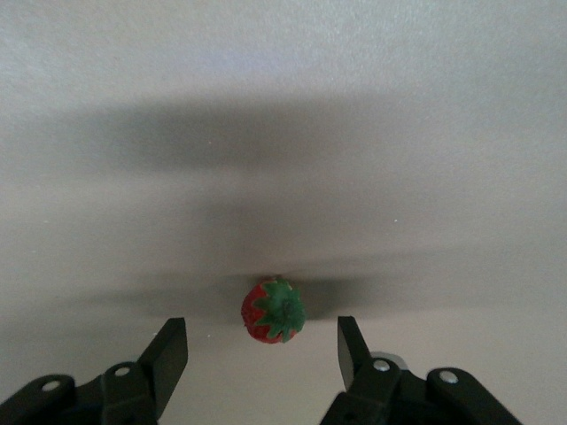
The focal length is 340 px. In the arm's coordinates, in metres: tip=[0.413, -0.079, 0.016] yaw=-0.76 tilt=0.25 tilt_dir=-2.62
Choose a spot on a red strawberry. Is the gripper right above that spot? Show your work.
Red strawberry: at (272, 312)
Going straight down, the gripper lands at: (263, 338)
Gap right in the picture ≈ 0.005 m
Gap up in the picture ≈ 0.017 m
Picture right, in the arm's axes = (cos(yaw), sin(yaw)) = (cos(-0.76), sin(-0.76)) = (0.725, -0.689)
Picture up, in the arm's axes = (-sin(yaw), cos(yaw)) = (0.689, 0.725)
Move = gap right · picture right + gap up · picture up = 0.005 · (0.725, -0.689) + 0.017 · (0.689, 0.725) = (0.015, 0.009) m
Goal = tip + move = (0.413, -0.079) + (0.015, 0.009) = (0.428, -0.070) m
Length of the move = √(0.015² + 0.009²) = 0.017 m
Lined up (within 0.02 m)? 0.017 < 0.02, so yes
